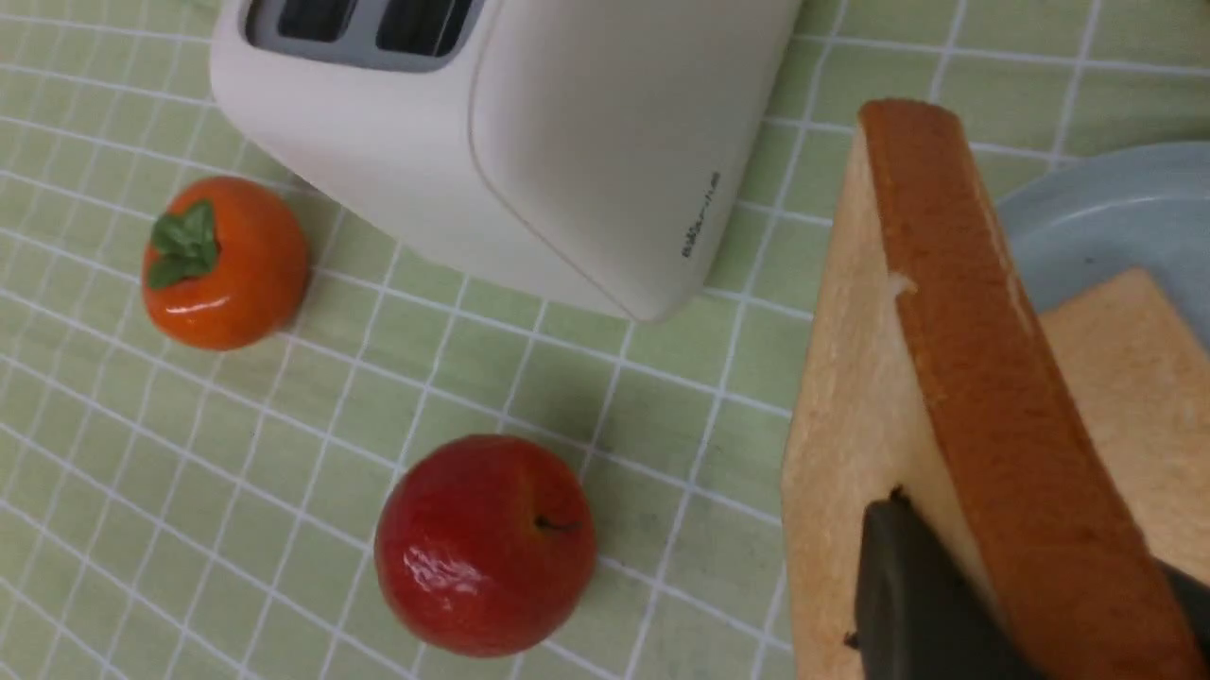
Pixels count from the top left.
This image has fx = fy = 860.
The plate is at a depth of 12 in.
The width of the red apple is 3 in.
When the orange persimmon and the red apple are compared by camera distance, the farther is the orange persimmon.
